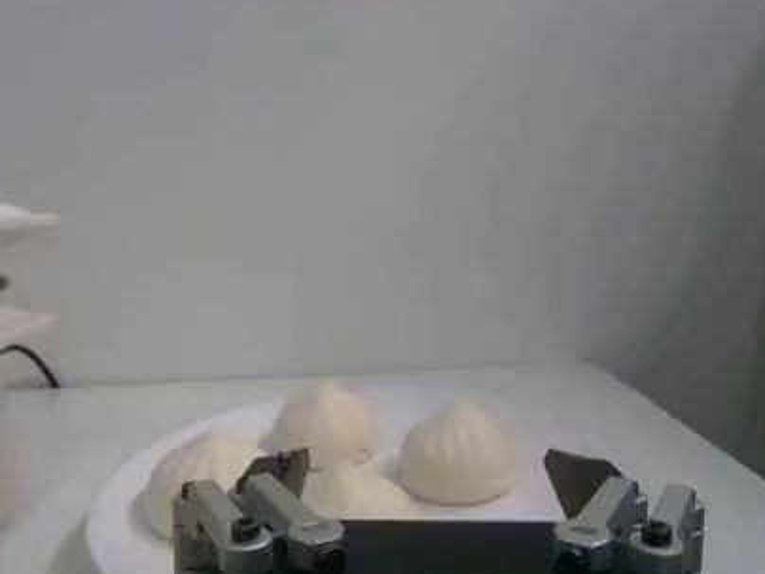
The physical width of the bun at (455, 453) comes out to 2.8 inches.
From the lens, the bun at (455, 453) is about 14.9 inches away.
The plate at (127, 531) sits 13.2 inches from the camera.
